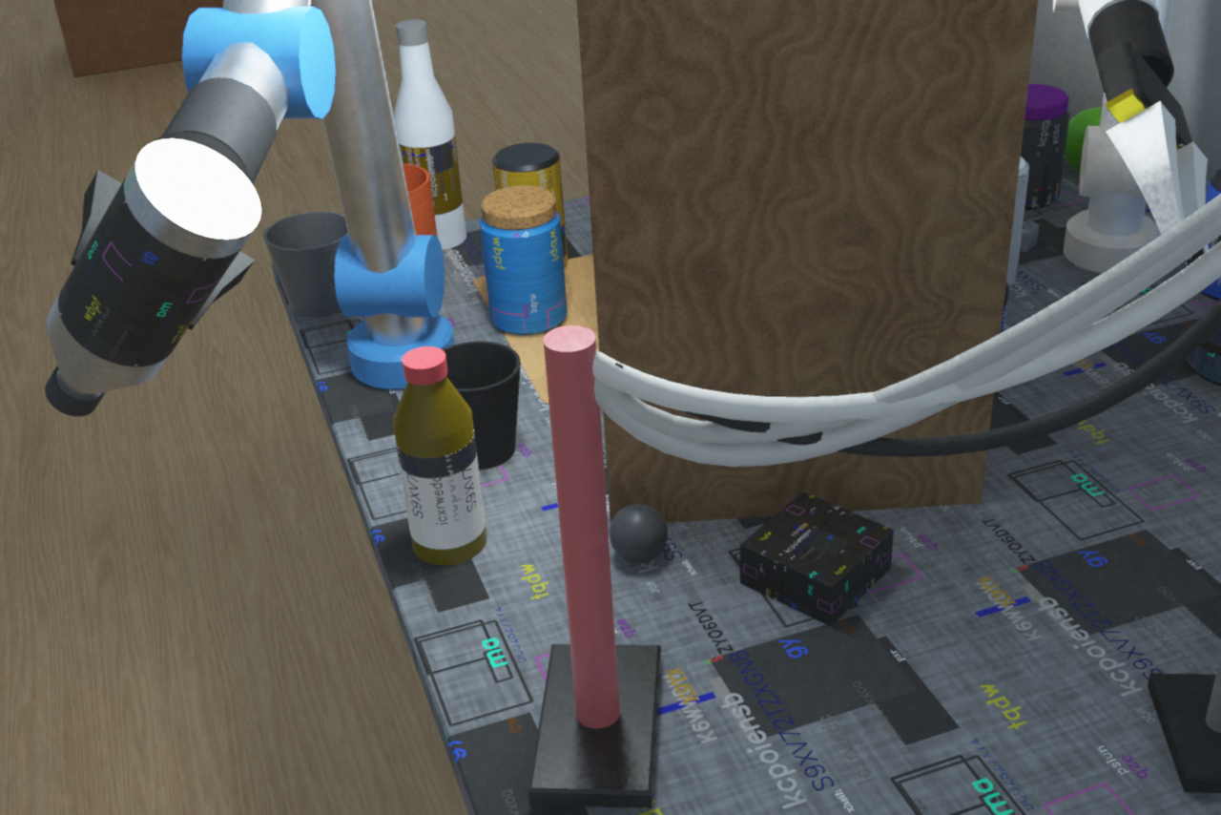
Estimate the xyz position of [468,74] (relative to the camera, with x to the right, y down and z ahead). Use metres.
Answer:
(-0.384, -0.900, 3.823)

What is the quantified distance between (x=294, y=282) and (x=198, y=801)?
0.713 meters

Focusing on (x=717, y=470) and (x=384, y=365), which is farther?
(x=384, y=365)

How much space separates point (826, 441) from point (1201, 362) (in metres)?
0.582

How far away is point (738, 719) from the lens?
2.932ft

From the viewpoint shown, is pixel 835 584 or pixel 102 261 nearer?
pixel 102 261

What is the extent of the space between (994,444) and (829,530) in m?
0.257

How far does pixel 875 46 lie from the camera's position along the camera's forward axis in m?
0.875

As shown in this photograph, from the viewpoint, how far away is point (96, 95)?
3.834 m

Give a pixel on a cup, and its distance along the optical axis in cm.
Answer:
[488, 400], 109.6 cm

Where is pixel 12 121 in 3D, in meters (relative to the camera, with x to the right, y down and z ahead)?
(-1.565, -0.748, 3.698)

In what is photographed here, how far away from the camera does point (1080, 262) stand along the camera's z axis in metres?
1.369

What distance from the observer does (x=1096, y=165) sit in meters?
1.315

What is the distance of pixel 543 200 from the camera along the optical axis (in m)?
1.274

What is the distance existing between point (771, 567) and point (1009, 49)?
373mm

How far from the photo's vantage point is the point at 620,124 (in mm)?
897

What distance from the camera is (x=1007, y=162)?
920 millimetres

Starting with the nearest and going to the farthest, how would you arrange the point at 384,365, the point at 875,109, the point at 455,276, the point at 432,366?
1. the point at 875,109
2. the point at 432,366
3. the point at 384,365
4. the point at 455,276
